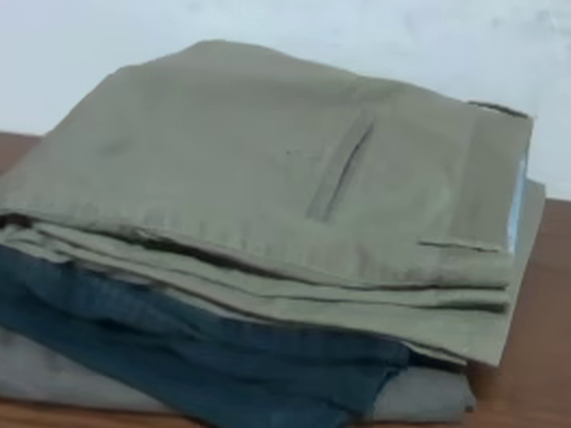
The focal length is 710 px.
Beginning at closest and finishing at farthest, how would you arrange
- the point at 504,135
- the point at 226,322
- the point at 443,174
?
the point at 226,322 < the point at 443,174 < the point at 504,135

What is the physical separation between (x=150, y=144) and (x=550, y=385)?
26.0 centimetres

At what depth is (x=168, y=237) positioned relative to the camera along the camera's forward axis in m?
0.364

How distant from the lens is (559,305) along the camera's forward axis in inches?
17.39

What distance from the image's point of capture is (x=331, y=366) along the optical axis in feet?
1.108

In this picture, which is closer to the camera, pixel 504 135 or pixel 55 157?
pixel 55 157

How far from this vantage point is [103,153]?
1.324 feet

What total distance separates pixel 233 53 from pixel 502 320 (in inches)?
11.85

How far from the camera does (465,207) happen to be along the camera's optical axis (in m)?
0.421

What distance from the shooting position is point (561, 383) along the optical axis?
371 mm

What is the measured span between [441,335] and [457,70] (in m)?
0.298

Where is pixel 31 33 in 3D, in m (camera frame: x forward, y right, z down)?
(0.623, -0.198, -0.142)

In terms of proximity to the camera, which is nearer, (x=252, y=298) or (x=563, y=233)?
(x=252, y=298)

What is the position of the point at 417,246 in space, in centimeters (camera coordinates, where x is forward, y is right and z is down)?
(37.7, 7.2, 1.8)

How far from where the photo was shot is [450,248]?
1.235 feet

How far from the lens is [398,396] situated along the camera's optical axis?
336 millimetres

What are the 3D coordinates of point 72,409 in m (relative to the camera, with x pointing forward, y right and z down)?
(0.354, -0.101, 0.095)

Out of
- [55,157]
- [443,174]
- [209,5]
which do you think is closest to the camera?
[55,157]

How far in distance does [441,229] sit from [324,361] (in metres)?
0.111

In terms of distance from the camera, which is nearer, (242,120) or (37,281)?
(37,281)

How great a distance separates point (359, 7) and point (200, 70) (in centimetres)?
14.3

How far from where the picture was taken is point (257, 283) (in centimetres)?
35.9

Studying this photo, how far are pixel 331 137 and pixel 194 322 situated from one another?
0.545 feet
